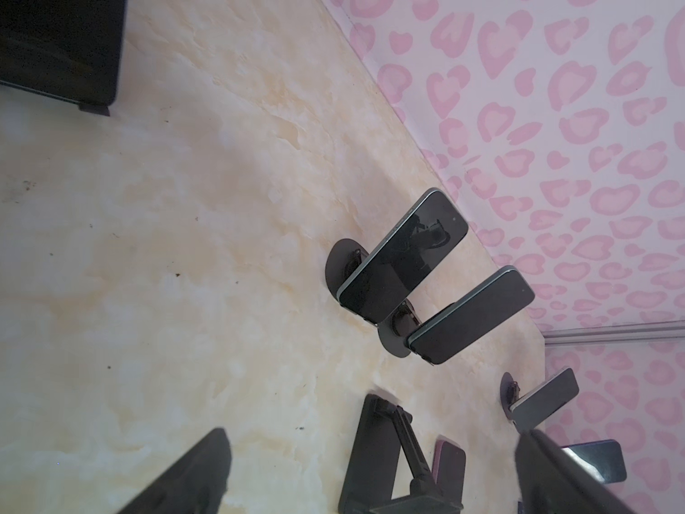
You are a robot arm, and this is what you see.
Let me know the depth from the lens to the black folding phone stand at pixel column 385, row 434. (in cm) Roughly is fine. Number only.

36

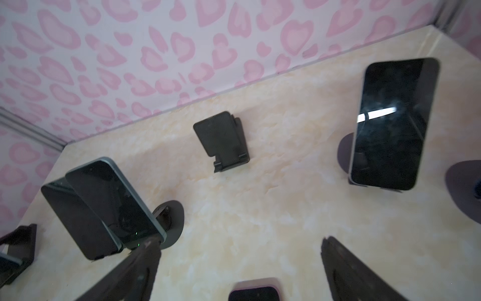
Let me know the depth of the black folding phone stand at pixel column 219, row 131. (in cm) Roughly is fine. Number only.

29

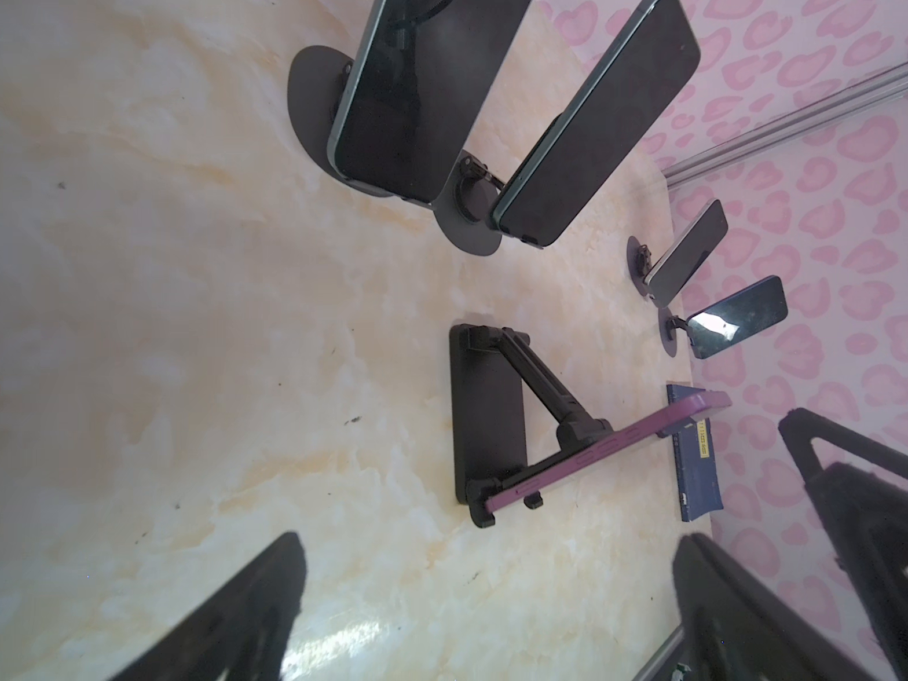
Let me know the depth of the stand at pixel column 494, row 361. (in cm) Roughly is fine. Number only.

29

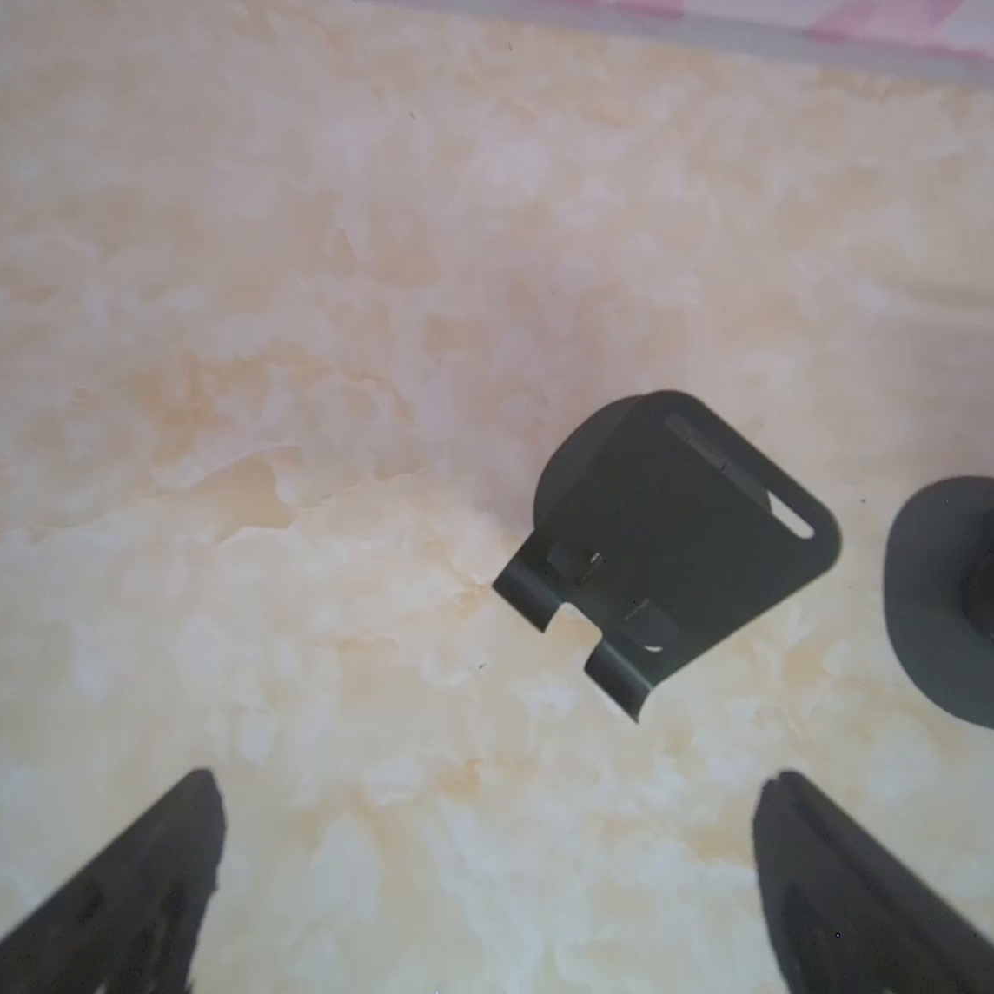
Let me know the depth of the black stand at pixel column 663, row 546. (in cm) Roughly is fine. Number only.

16

